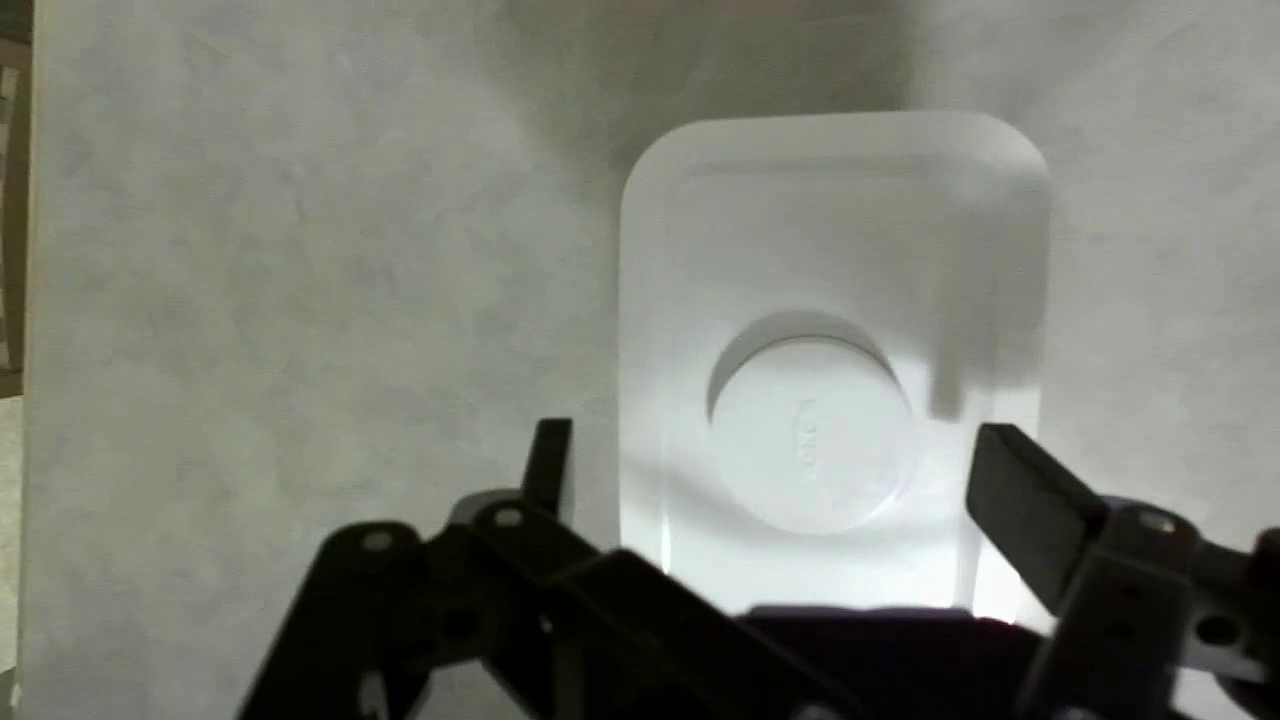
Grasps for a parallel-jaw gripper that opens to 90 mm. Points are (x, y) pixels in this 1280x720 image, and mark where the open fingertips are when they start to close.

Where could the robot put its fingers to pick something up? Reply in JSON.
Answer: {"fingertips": [[763, 561], [895, 307]]}

